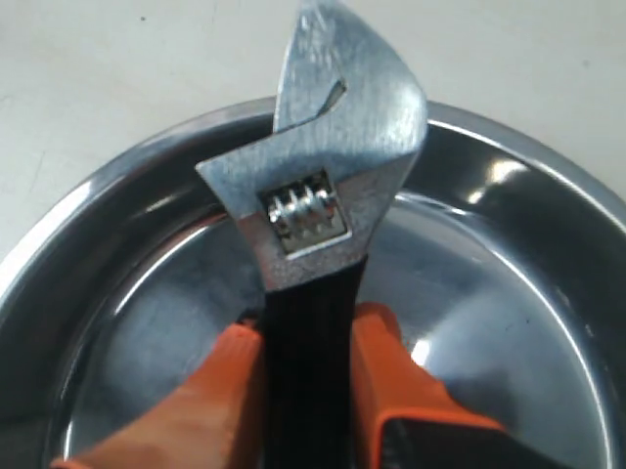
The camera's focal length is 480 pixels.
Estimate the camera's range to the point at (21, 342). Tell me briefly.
The point at (21, 342) lies at roughly 0.147 m from the camera.
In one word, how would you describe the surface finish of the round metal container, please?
Shiny
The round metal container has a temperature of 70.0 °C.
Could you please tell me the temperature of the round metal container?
The temperature of the round metal container is 70.0 °C.
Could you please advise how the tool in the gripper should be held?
Please grip it firmly by its black handle so that it doesn't twist or slip.
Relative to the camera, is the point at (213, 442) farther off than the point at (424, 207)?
Nope.
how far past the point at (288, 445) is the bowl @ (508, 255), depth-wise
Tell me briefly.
The bowl @ (508, 255) sits deeper in the scene than the point at (288, 445), by 0.055 m.
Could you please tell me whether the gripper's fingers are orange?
Yes, the gripper's fingers are orange.
